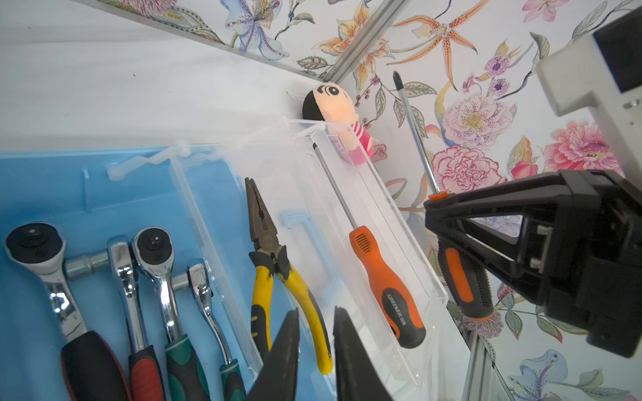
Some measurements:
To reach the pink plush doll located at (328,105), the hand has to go right.
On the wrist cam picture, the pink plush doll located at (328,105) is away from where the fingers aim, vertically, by 1.6 inches up.
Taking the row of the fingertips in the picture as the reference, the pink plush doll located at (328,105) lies above it.
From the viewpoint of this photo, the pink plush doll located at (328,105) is 16.2 inches away.
